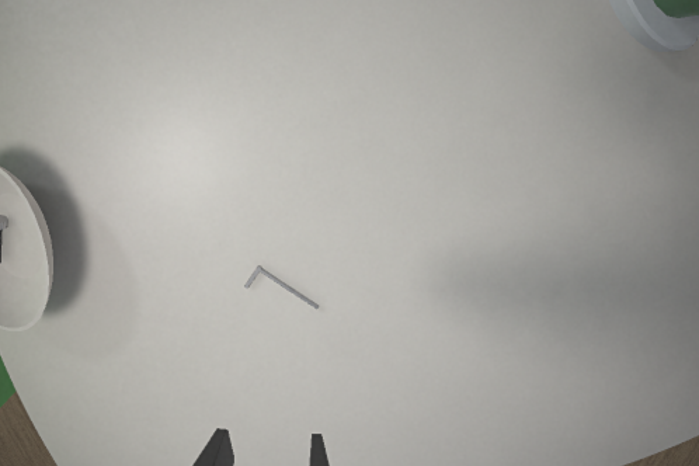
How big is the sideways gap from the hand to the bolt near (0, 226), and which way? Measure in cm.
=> left: 22.2 centimetres
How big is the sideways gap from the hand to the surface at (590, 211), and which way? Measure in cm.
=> right: 18.7 centimetres
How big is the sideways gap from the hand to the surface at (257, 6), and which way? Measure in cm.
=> left: 2.5 centimetres
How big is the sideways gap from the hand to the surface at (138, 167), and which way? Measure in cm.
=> left: 10.2 centimetres
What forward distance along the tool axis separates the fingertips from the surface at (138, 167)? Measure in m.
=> 0.141 metres
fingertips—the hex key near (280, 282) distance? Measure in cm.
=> 14.1 centimetres
